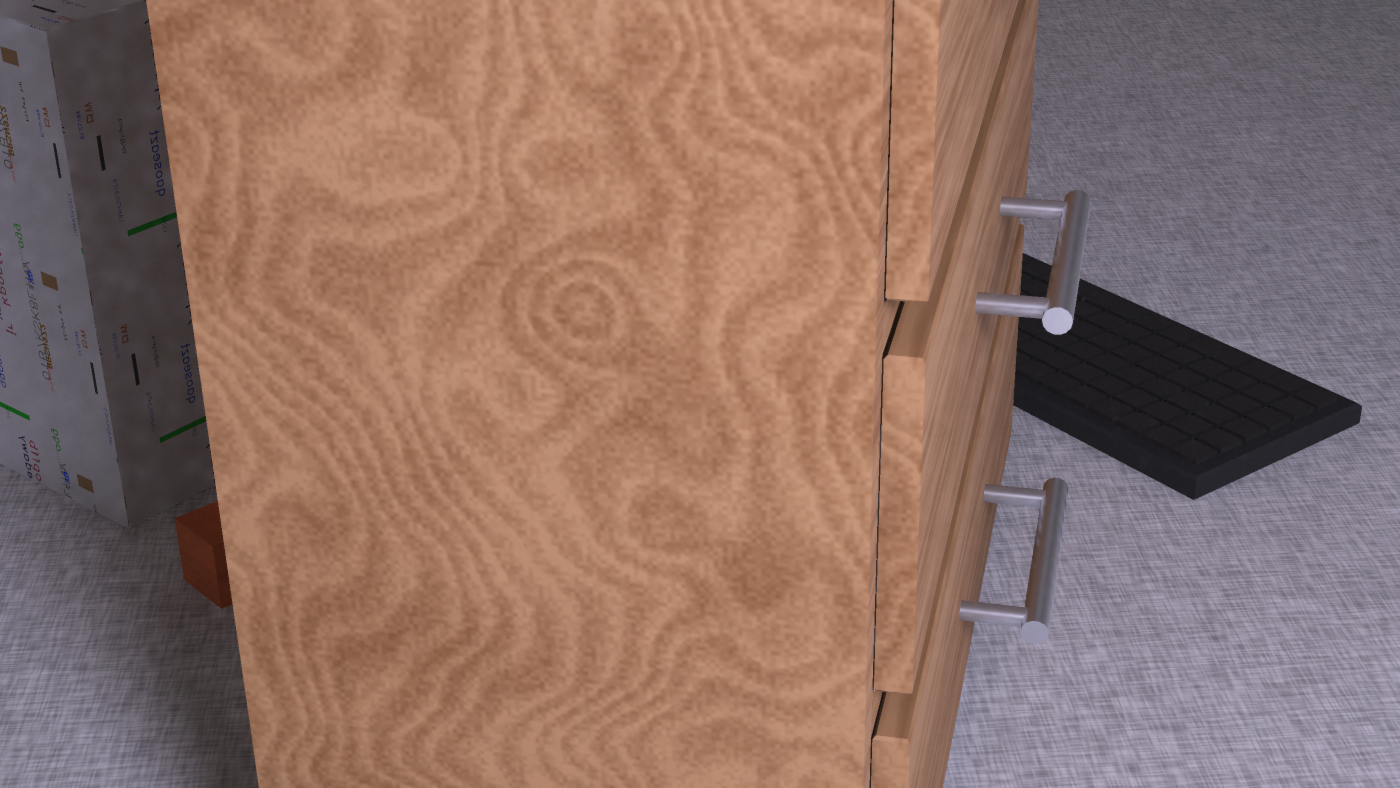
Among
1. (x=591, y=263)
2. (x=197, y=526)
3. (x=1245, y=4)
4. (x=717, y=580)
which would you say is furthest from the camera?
(x=1245, y=4)

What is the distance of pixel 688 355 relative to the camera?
58.1 centimetres

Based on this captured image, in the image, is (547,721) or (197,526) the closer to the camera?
(547,721)

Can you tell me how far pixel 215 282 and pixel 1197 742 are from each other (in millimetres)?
470

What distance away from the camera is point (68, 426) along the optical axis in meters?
1.027

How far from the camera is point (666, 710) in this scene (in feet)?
2.102

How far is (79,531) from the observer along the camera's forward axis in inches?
40.45

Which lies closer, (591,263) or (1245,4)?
(591,263)

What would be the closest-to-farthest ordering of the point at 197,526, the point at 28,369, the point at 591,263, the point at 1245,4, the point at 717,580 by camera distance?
1. the point at 591,263
2. the point at 717,580
3. the point at 197,526
4. the point at 28,369
5. the point at 1245,4

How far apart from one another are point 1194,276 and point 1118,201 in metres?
0.124

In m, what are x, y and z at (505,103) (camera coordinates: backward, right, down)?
(-0.558, -0.052, -0.078)

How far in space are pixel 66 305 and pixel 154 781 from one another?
0.254 metres

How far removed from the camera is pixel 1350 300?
1242 millimetres

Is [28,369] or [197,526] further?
[28,369]

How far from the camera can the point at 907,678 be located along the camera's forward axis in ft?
2.104

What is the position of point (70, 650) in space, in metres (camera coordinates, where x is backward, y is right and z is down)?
(-0.936, -0.285, 0.116)

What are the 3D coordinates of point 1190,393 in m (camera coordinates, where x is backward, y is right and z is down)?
(-1.103, 0.262, 0.000)

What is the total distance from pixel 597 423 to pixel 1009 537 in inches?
17.86

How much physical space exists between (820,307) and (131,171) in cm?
50.7

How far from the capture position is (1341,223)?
1345 millimetres

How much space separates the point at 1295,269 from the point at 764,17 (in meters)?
0.831

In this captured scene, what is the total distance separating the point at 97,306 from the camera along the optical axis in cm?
97.3

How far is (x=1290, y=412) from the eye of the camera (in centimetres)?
108.3
